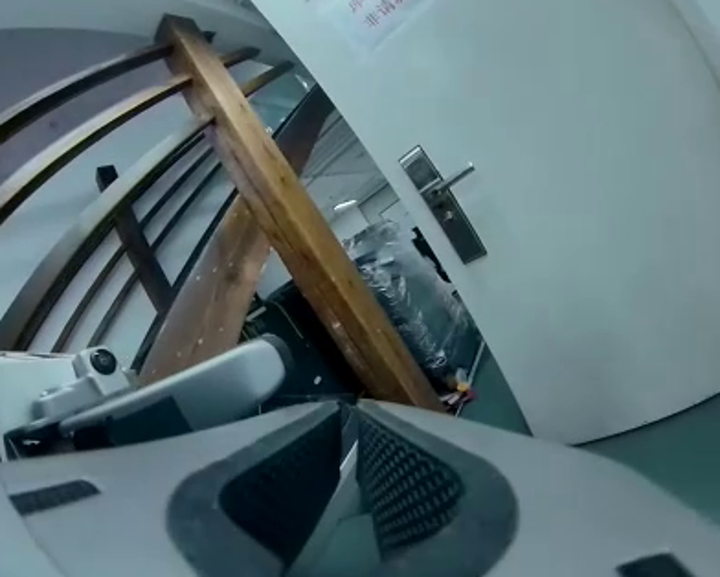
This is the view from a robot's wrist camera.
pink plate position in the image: Pink plate not found
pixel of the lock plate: (439, 206)
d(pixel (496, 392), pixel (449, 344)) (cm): 37.4
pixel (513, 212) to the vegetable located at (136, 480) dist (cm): Not in view
